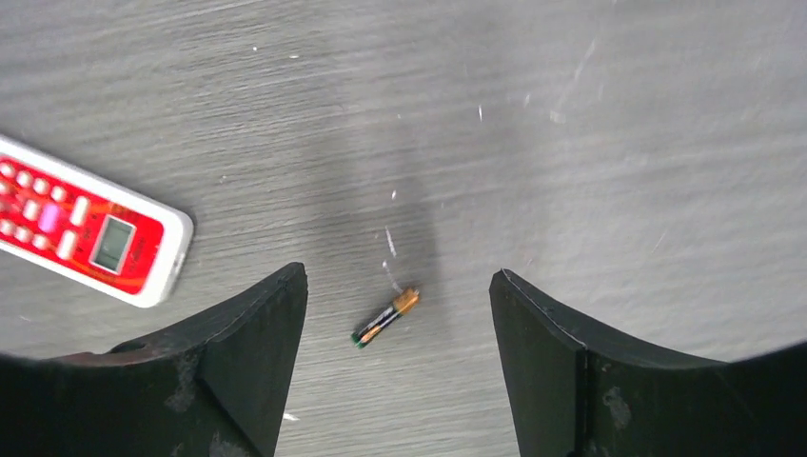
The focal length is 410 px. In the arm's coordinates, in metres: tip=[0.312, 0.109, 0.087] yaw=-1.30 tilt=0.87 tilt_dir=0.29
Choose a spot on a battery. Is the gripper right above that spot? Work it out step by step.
Battery: pixel (402, 305)
Spot straight below the gripper: (403, 259)
Error right in the picture ~ -0.001 m
Error up in the picture ~ -0.025 m
Picture right, in the arm's axes = (cos(yaw), sin(yaw)) = (cos(-1.30), sin(-1.30)) = (0.267, -0.964)
Picture up, in the arm's axes = (-sin(yaw), cos(yaw)) = (0.964, 0.267)
Move = error right * picture right + error up * picture up = -0.001 * (0.267, -0.964) + (-0.025) * (0.964, 0.267) = (-0.024, -0.006) m
New position = tip + move = (0.312, 0.109) + (-0.024, -0.006) = (0.288, 0.103) m
Length of the move = sqrt((-0.024)**2 + (-0.006)**2) = 0.025 m
Lined up (within 0.02 m)? 0.025 >= 0.02, so no
